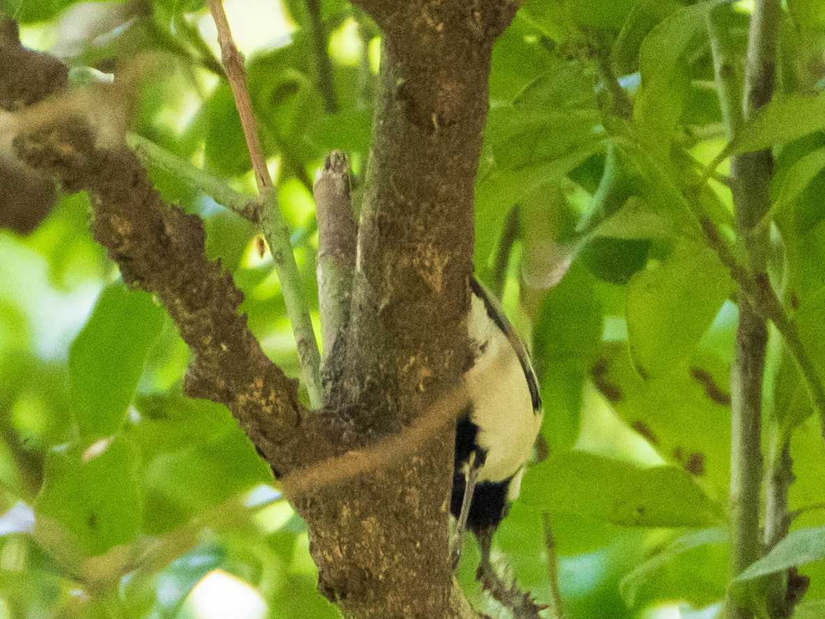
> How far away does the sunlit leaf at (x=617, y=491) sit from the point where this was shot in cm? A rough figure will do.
66 centimeters.
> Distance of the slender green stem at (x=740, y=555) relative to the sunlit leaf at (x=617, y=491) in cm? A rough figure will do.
4 centimeters.
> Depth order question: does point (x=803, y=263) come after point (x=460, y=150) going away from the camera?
Yes.
